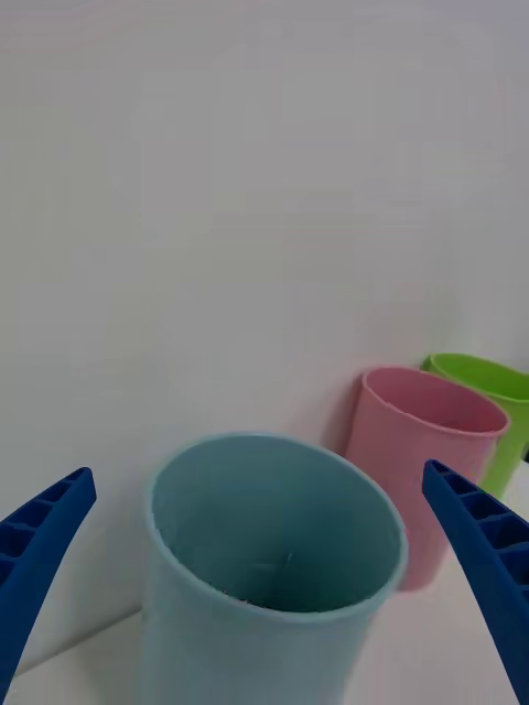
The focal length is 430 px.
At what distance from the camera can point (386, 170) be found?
442 millimetres

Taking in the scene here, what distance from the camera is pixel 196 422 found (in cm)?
39.1

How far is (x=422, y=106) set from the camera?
1.464 feet

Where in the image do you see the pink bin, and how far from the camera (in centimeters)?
(423, 441), 43.6 centimeters

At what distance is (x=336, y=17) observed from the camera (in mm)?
345

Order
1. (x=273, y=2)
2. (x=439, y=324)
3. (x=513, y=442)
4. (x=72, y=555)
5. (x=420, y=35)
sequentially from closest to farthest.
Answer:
(x=273, y=2), (x=72, y=555), (x=420, y=35), (x=513, y=442), (x=439, y=324)

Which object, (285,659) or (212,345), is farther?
(212,345)

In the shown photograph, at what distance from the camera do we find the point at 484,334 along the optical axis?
0.75 m

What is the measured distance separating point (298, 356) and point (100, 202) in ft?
0.81

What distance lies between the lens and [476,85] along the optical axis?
49.7 centimetres

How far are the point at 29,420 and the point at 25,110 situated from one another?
0.19 meters

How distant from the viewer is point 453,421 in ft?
1.82

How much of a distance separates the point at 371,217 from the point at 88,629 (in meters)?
0.49

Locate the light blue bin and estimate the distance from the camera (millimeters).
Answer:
(266, 617), 204 millimeters

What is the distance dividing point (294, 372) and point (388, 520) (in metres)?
0.20

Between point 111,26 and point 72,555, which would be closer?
point 111,26

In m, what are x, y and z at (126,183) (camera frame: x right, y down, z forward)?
(-0.089, -0.112, 0.281)

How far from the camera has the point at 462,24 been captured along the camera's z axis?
448 millimetres

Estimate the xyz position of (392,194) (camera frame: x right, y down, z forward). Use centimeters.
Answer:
(14.0, -17.3, 46.4)
